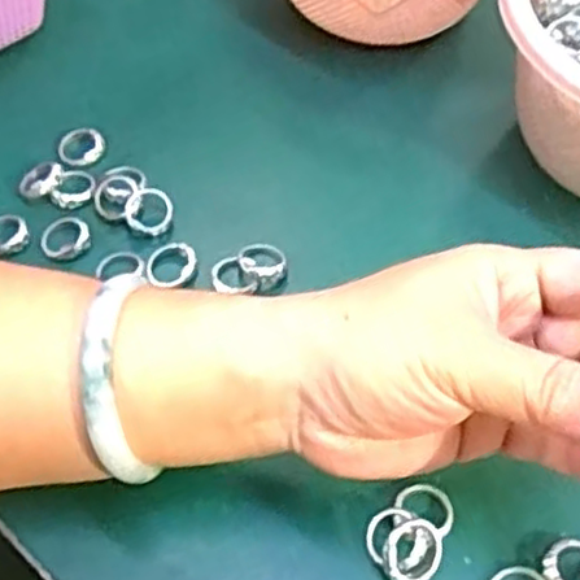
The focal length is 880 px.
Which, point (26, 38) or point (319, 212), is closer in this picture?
point (319, 212)

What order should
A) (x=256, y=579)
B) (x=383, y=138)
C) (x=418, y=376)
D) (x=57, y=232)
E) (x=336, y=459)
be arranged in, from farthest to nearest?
(x=383, y=138) → (x=57, y=232) → (x=256, y=579) → (x=336, y=459) → (x=418, y=376)

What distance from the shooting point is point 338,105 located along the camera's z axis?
17.50 inches

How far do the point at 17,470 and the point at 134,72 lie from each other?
0.771 ft

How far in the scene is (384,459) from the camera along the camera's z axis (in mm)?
278

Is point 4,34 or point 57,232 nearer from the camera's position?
point 57,232

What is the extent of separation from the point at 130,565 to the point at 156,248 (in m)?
0.14

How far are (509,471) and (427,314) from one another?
0.10 m

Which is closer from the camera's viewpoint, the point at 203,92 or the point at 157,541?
the point at 157,541

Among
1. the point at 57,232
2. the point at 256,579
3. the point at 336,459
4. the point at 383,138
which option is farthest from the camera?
the point at 383,138

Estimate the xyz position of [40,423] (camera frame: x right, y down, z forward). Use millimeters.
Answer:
(-78, 42, 279)

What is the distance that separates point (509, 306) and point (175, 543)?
0.475 ft

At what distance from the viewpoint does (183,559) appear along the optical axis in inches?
12.41

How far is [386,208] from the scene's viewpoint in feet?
1.32

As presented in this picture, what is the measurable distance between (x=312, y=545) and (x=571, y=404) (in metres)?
0.12

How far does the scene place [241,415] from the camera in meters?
0.28

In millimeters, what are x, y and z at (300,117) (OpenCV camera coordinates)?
(5, -86, 438)

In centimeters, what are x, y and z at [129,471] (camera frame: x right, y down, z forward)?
(-5.1, 5.8, 28.3)

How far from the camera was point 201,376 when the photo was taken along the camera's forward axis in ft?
0.88

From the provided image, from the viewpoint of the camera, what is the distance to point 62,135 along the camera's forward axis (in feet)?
1.38

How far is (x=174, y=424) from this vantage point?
0.915 feet

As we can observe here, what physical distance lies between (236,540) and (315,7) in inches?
10.60

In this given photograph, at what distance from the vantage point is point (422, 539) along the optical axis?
0.31m
